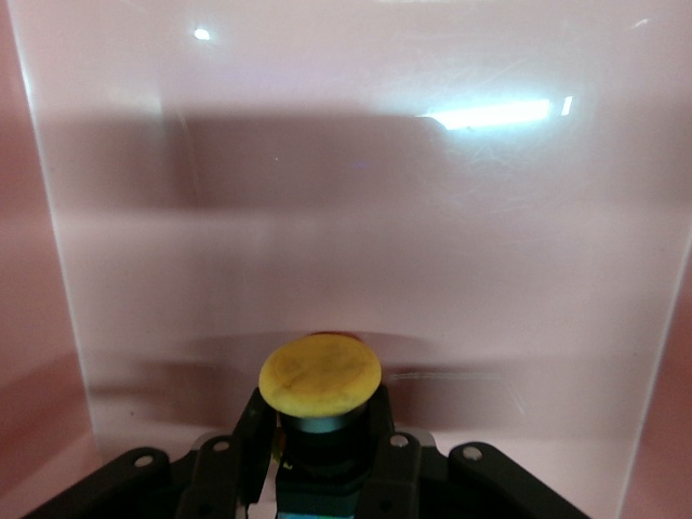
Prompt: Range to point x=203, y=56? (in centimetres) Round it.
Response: About 13 cm.

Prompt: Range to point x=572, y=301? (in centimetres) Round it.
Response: About 14 cm.

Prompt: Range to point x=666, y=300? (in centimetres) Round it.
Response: About 14 cm.

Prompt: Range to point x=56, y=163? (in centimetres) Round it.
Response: About 14 cm.

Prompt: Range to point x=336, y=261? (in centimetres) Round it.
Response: About 14 cm.

